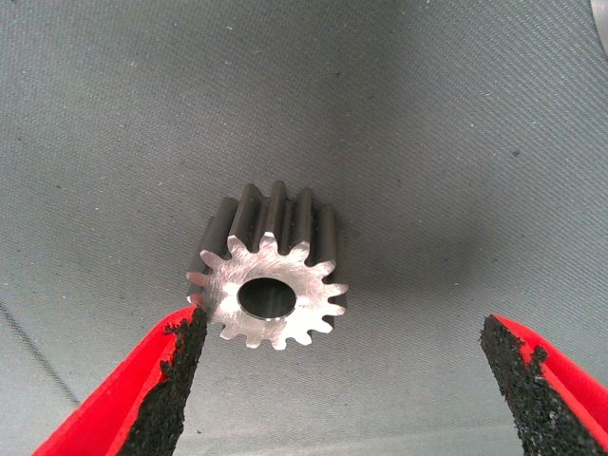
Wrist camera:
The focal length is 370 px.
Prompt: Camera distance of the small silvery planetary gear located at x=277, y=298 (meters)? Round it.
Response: The depth is 0.10 m.

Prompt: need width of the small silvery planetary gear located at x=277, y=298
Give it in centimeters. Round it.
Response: Around 3 cm across.

